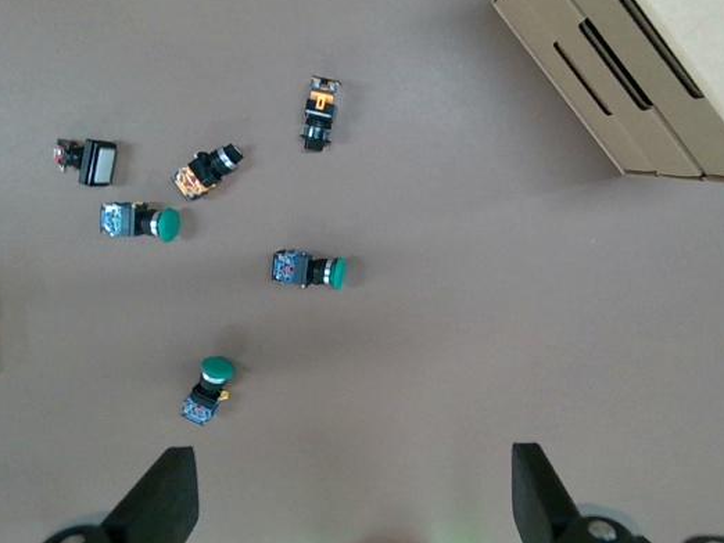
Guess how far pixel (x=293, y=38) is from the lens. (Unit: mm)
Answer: 581 millimetres
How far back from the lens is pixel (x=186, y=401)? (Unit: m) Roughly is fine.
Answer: 0.66 metres
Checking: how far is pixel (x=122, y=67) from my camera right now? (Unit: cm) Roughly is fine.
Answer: 60 centimetres
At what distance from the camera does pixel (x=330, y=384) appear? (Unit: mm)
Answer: 664 millimetres
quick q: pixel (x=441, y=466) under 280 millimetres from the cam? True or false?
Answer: False
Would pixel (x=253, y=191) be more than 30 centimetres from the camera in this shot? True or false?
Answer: True
